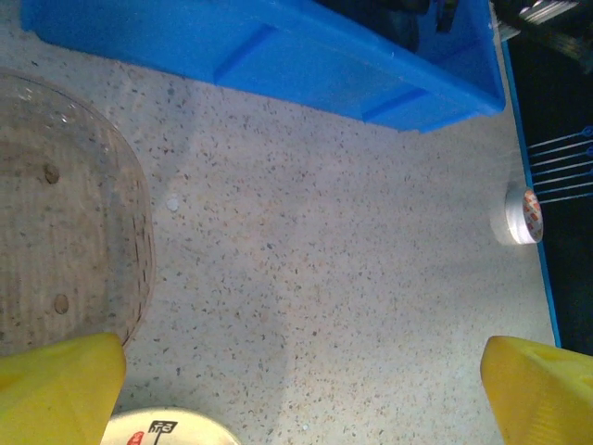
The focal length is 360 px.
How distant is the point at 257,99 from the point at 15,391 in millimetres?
236

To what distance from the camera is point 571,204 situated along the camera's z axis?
25.29 inches

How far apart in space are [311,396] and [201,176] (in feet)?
0.558

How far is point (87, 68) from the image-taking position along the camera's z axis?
19.3 cm

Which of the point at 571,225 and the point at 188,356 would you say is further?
the point at 571,225

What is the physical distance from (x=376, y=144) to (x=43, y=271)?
291 mm

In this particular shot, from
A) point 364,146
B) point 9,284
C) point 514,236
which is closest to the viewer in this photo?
point 9,284

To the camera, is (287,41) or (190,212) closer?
(287,41)

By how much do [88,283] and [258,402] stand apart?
0.125 meters

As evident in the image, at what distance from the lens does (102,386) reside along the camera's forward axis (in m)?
0.085

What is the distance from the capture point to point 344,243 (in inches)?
11.89

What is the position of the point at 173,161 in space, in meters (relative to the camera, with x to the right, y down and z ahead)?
(-0.074, -0.036, 0.216)

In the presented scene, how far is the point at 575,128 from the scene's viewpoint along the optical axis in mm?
640

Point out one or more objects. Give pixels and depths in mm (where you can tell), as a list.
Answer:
- tape ring [521, 215]
- cream plate [199, 432]: 186 mm
- plastic bin [278, 56]: 208 mm

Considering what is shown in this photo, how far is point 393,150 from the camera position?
373mm

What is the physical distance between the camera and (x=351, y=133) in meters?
0.332

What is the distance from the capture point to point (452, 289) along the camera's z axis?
40.7 centimetres

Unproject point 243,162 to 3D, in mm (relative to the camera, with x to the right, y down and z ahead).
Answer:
(-37, -41, 249)
